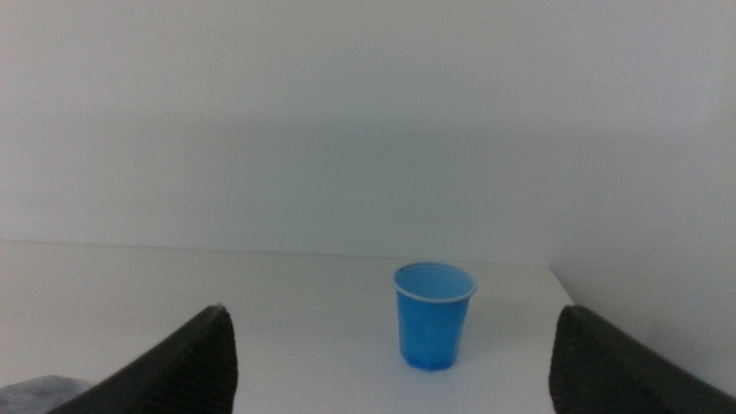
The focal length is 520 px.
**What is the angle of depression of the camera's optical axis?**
18°.

